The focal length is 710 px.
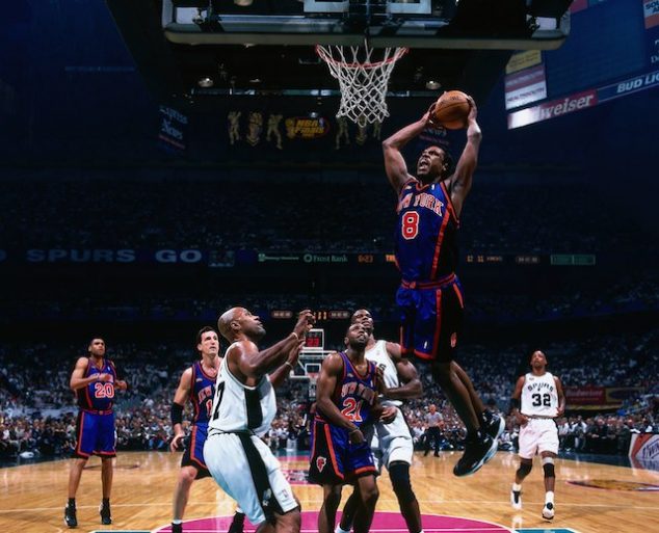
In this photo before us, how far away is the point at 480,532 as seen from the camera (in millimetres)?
7672

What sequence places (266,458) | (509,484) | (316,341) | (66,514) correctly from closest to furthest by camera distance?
(266,458)
(66,514)
(509,484)
(316,341)

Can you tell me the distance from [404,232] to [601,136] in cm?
3172

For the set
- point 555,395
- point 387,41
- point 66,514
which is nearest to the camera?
point 387,41

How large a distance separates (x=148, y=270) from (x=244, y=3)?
27592 mm

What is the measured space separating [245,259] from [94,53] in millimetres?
12122

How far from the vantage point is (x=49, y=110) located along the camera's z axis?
1328 inches

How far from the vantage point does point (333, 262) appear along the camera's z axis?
98.9ft

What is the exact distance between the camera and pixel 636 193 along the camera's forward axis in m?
31.5

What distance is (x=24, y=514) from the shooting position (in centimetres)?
924

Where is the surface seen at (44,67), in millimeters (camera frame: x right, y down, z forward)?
(-13186, -9223, 32844)

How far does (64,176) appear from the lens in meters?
35.4

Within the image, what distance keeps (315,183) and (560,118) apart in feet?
39.5

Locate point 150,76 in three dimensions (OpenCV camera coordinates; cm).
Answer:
(-289, -306, 1144)

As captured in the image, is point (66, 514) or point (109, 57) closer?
point (66, 514)

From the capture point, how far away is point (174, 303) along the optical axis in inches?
1260

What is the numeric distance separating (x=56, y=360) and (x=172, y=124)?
37.1 feet

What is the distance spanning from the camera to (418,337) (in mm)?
4047

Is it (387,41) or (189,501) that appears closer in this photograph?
(387,41)

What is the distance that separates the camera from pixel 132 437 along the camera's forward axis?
75.7 ft

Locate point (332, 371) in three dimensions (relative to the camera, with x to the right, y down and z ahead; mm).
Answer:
(22, 896, 6066)

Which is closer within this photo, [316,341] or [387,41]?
[387,41]

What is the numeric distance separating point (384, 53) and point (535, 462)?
47.7 ft
